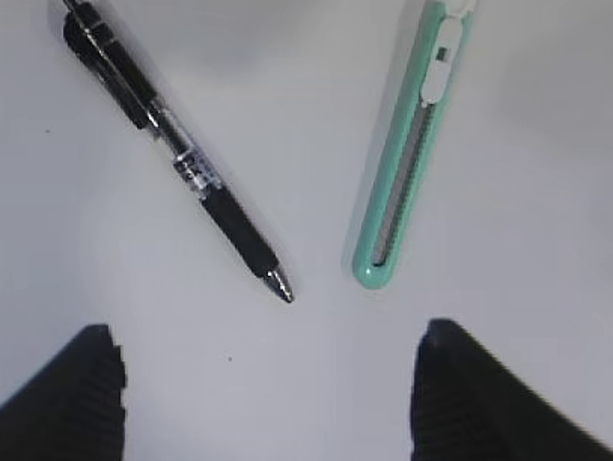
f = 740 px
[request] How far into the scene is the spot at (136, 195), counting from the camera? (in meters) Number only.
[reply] 0.285
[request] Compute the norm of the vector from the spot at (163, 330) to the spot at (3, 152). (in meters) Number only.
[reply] 0.092
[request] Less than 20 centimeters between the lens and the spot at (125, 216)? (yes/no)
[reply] No.
